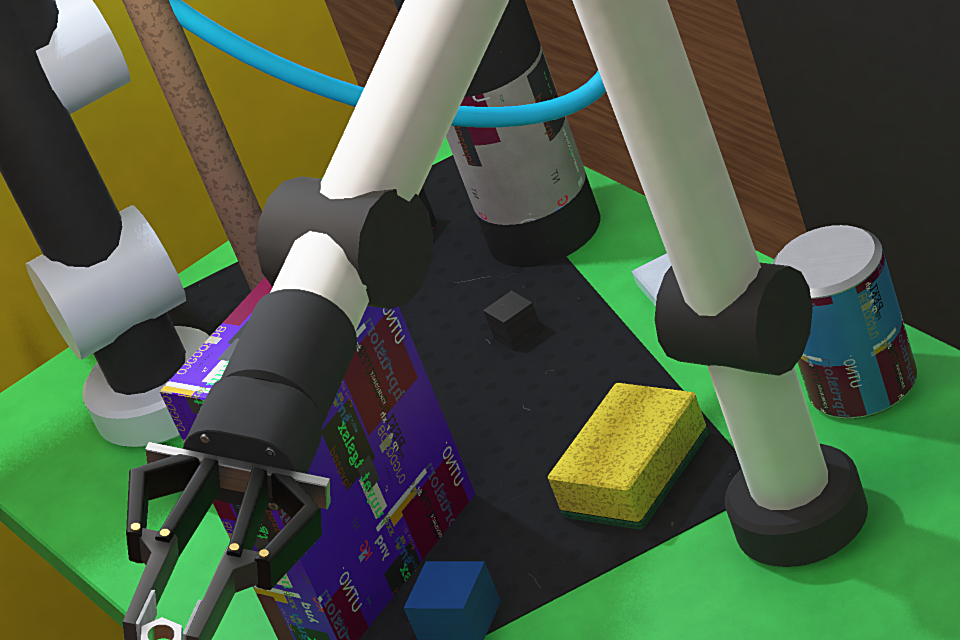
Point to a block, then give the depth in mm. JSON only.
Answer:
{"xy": [513, 320], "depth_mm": 2103}

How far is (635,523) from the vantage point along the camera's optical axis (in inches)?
75.21

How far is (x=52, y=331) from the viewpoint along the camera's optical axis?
2.512 m

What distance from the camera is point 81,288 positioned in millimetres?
2091

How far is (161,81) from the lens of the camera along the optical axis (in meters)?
1.867

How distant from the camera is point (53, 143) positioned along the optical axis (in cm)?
206.1

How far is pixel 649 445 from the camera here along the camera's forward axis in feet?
6.293

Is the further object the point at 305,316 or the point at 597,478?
the point at 597,478

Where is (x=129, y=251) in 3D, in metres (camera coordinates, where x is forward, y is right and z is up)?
(2.101, -0.250, 0.049)

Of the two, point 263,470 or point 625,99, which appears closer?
point 263,470

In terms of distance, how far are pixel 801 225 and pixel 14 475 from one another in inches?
52.18

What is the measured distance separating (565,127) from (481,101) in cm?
8.3

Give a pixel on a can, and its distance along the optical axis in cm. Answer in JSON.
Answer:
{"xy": [851, 324], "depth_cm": 188.6}

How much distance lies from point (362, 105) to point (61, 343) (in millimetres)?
996

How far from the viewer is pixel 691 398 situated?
194.6 cm

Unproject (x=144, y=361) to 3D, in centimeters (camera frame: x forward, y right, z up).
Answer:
(214.1, -24.4, -3.0)

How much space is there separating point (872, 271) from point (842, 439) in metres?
0.119

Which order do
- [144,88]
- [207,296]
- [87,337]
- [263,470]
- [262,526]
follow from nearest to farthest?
[263,470]
[262,526]
[87,337]
[207,296]
[144,88]

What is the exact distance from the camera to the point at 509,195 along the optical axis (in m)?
2.154
